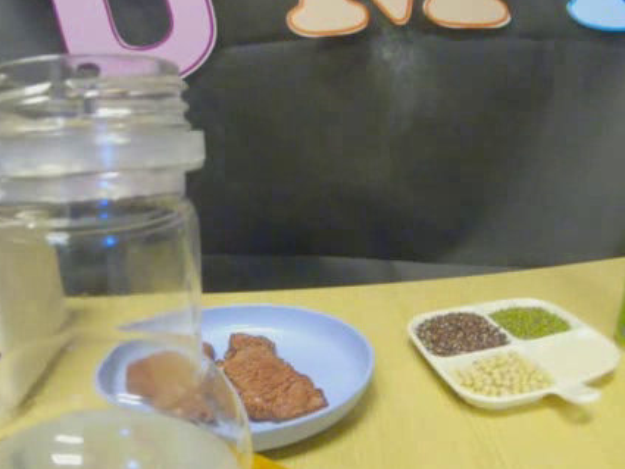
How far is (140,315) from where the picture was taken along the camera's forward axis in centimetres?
7.8

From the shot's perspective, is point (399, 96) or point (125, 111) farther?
point (399, 96)

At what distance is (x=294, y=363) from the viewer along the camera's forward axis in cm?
34.0

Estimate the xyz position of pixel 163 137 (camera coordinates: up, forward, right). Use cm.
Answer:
(1.9, 7.8, -2.4)

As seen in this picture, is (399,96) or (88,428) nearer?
(88,428)

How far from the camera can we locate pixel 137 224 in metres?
0.074

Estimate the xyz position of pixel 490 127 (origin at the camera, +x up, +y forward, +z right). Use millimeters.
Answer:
(170, 649, 269)

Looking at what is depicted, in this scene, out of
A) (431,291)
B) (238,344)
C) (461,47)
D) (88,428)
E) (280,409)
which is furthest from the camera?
(461,47)

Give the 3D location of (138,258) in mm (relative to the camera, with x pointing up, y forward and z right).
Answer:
(-4, 75, -28)

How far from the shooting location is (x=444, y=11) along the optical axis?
2.022 ft

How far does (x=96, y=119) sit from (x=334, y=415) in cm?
24.1

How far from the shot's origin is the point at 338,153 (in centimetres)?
68.1

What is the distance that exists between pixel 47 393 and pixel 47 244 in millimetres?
32

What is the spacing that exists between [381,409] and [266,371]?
8.7 centimetres

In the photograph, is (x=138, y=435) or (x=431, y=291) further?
(x=431, y=291)

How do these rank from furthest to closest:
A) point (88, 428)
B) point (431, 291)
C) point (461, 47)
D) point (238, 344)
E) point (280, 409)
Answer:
point (461, 47), point (431, 291), point (238, 344), point (280, 409), point (88, 428)

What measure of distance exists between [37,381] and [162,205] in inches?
1.69

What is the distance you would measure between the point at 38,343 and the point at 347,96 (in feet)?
2.116

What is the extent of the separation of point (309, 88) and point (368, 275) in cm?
31.5

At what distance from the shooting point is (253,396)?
292 mm

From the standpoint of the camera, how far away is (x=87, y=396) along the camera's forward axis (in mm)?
74

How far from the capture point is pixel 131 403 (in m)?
0.079

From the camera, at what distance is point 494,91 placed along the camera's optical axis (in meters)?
0.636
